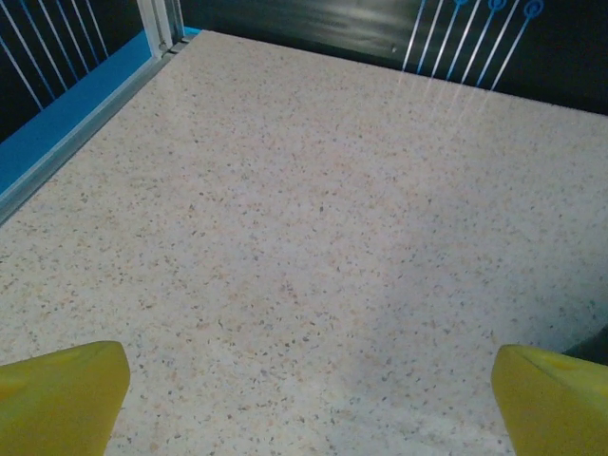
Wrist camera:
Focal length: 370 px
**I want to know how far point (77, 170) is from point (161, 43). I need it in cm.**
The segment joining point (77, 170) and point (161, 43) has a length of 25.5 centimeters.

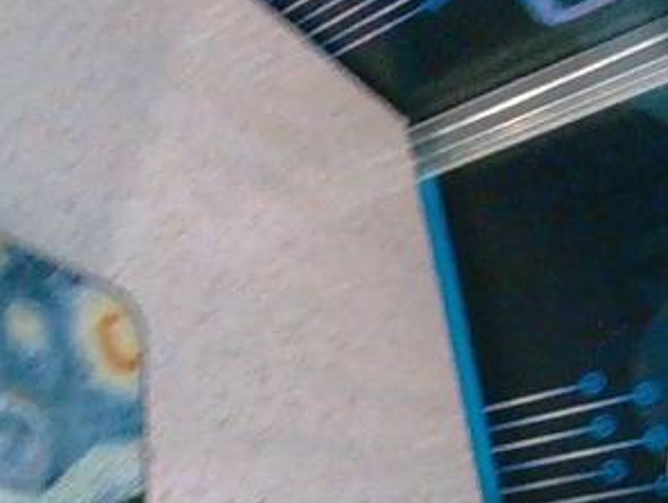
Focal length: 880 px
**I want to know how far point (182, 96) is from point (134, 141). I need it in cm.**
The segment joining point (182, 96) and point (134, 141) has a length of 6.5 centimeters.

